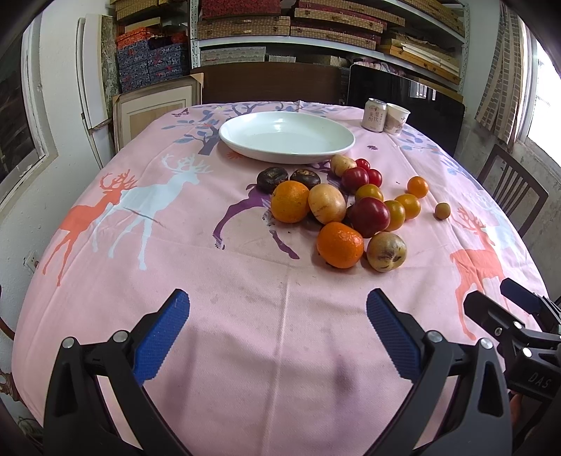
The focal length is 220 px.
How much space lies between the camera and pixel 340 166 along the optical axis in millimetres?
294

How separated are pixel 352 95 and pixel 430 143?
0.751m

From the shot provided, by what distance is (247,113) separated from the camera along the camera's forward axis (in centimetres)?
54.9

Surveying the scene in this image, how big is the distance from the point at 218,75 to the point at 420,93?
1263mm

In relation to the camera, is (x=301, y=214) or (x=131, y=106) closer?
(x=301, y=214)

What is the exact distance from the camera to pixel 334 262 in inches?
7.36

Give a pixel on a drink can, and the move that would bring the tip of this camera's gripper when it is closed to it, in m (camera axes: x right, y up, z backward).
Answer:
[374, 114], offset (0.263, 0.351, -0.349)

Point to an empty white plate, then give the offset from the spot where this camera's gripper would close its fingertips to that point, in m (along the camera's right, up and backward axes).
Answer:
[286, 137], offset (0.020, 0.226, -0.281)

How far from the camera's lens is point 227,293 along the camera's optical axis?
0.583ft

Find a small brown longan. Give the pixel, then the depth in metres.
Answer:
(443, 210), 0.255 metres

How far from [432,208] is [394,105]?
1.326 ft

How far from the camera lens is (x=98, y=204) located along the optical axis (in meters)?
0.247

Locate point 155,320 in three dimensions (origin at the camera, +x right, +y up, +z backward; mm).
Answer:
(-52, -38, -76)

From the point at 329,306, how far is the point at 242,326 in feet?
0.243

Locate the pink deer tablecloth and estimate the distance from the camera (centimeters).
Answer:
(245, 263), 20.2 centimeters

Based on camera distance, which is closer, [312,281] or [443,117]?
[312,281]

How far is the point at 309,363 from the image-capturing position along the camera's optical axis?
13.7cm

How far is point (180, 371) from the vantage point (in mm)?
124

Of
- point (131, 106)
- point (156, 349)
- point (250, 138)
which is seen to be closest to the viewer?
point (156, 349)

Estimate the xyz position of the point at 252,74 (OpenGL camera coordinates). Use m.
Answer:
(-0.143, 0.905, -1.002)

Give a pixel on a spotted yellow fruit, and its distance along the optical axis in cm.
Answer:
[386,251], 17.9 cm

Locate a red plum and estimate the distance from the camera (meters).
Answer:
(371, 217), 0.191 meters

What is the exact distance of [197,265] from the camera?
19.6 cm
